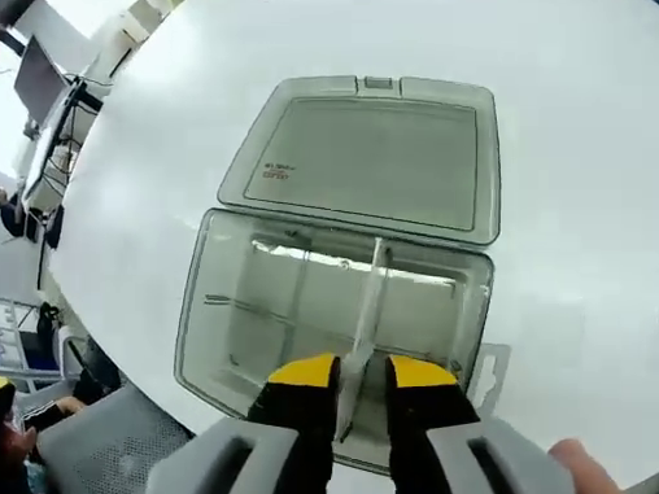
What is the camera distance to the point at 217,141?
23.5 centimetres

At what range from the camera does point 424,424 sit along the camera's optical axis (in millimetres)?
63

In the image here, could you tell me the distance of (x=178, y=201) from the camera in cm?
23.5

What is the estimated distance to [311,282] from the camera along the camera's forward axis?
176 millimetres

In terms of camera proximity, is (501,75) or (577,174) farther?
(501,75)

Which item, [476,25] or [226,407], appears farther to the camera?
[476,25]

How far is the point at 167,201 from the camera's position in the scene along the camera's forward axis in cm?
24.1

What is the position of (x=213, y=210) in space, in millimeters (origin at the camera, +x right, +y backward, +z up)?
(-72, -157, 22)

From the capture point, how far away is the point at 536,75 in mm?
152

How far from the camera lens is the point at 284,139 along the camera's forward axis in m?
0.18

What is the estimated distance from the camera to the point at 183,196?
0.23 meters

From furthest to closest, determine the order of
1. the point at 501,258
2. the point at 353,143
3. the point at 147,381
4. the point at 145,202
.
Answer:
the point at 145,202, the point at 147,381, the point at 353,143, the point at 501,258

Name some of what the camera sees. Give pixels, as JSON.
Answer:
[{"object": "grey see-through box", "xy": [214, 322]}, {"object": "thin pale divider", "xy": [369, 302]}]

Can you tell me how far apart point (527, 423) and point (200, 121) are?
15.54 inches

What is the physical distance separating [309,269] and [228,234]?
5.8cm

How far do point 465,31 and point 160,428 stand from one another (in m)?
0.51

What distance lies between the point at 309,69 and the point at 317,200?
0.512 ft

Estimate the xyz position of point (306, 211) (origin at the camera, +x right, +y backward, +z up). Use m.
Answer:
(-0.013, -0.157, 0.020)
